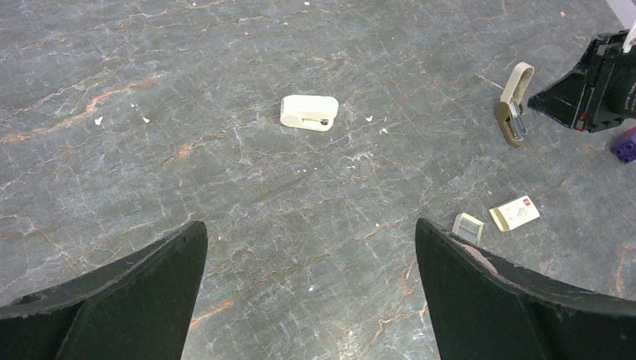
> Report the depth value at pixel (48, 162). No need to be exact. Tell me briefly.
About 356 millimeters.
> Report the depth value at pixel (364, 171). No need to be exact. Tell me briefly.
About 439 millimeters.
> Report the depth value at pixel (38, 100). No need to be exact. Tell me briefly.
About 378 millimeters.
> Report the depth value at pixel (359, 303). No need to be exact. Tell me briefly.
About 375 millimeters.
> Report the depth value at pixel (38, 257). No need to be exact. Tell me briefly.
About 322 millimeters.
> Report the depth value at pixel (295, 143). No need to be exact. Tell me briefly.
About 431 millimeters.
> Measure how far pixel (65, 108) and pixel (359, 303) are from each other. No need to be exact. Tell me briefly.
374 millimeters or so.
